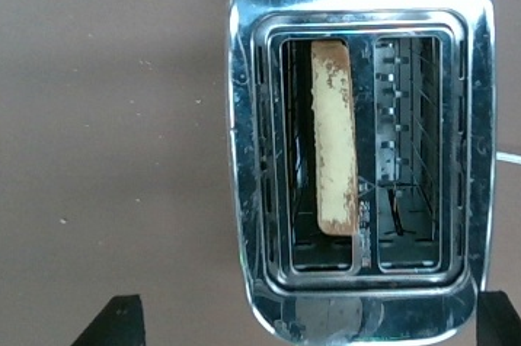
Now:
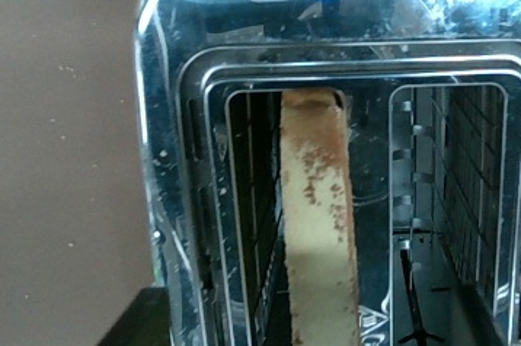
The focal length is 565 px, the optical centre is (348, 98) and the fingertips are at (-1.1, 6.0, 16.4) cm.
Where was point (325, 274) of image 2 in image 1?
[337, 124]
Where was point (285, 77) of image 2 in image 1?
[314, 32]
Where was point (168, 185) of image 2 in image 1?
[243, 96]
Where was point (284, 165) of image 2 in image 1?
[315, 70]
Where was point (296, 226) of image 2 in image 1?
[321, 99]
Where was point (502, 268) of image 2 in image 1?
[445, 152]
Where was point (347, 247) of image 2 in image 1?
[349, 111]
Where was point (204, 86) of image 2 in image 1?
[267, 37]
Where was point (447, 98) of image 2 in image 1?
[418, 74]
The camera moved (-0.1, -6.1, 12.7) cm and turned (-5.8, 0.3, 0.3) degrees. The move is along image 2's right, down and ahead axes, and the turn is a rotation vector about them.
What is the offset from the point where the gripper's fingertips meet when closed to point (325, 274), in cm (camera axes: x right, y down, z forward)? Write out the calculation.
In image 1: (337, 124)
Lens distortion: small
Without the rotation = (337, 124) rotated by (5.8, -0.3, -0.3) degrees = (334, 67)
Parallax in y = 67 − 274 = -207 px
Pixels from centre = 67 − 98 = -31 px
Depth = (focal length × move down − pixels from centre × move ahead) ÷ parallax = (565 × (-6.1) − (-31) × 12.7) ÷ (-207) = (-3446.5 − (-393.7)) ÷ (-207) = -3052.8 ÷ (-207) = 14.7 cm
Right of the camera = (x − centre x) × depth ÷ focal length = (325 − 348) × 14.7 ÷ 565 = -0.6 cm
Down from the camera = (y − centre y) × depth ÷ focal length = (274 − 98) × 14.7 ÷ 565 = 4.6 cm
From the fingertips = (right, down, depth) − fingertips = (-0.6, 4.6, 14.7) − (-1.1, 6.0, 16.4) = (0.5, -1.4, -1.7) cm
Between the fingers? maybe
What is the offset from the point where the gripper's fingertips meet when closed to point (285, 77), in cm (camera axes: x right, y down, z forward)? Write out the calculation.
In image 1: (314, 32)
Lens distortion: small
Without the rotation = (314, 32) rotated by (5.8, -0.3, -0.3) degrees = (310, -27)
Parallax in y = -27 − 77 = -104 px
Pixels from centre = -27 − 98 = -125 px
Depth = (focal length × move down − pixels from centre × move ahead) ÷ parallax = (565 × (-6.1) − (-125) × 12.7) ÷ (-104) = (-3446.5 − (-1587.5)) ÷ (-104) = -1859 ÷ (-104) = 17.9 cm
Right of the camera = (x − centre x) × depth ÷ focal length = (285 − 348) × 17.9 ÷ 565 = -2.0 cm
Down from the camera = (y − centre y) × depth ÷ focal length = (77 − 98) × 17.9 ÷ 565 = -0.7 cm
From the fingertips = (right, down, depth) − fingertips = (-2.0, -0.7, 17.9) − (-1.1, 6.0, 16.4) = (-0.9, -6.7, 1.5) cm
Between the fingers? no
